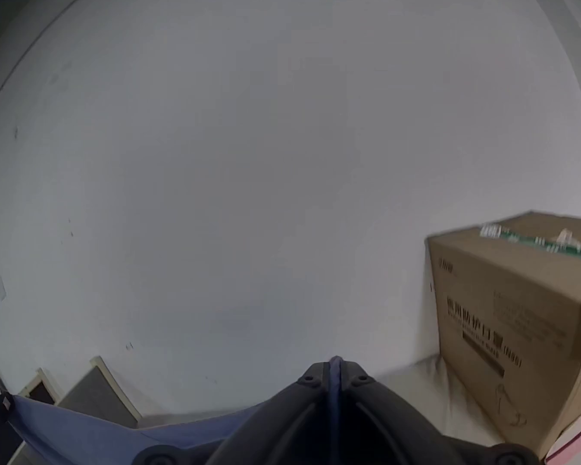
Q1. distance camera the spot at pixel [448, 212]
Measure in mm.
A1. 704 mm.

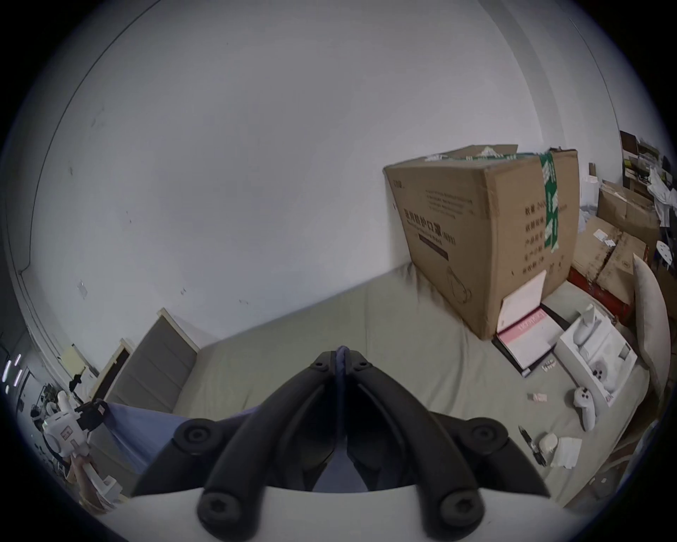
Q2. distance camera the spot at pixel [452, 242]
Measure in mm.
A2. 518 mm.

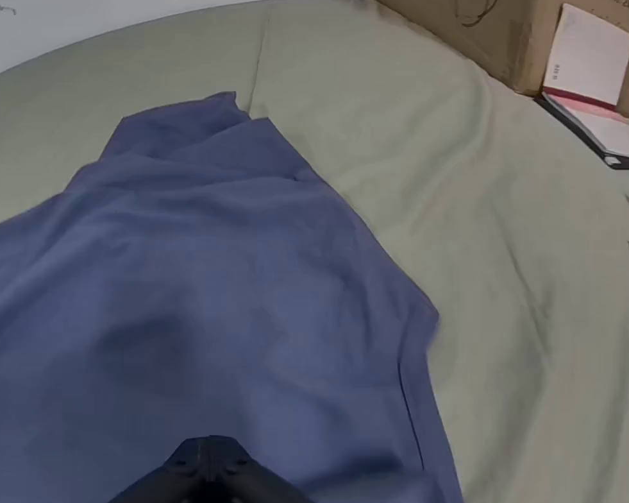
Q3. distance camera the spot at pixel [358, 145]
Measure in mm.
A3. 335 mm.

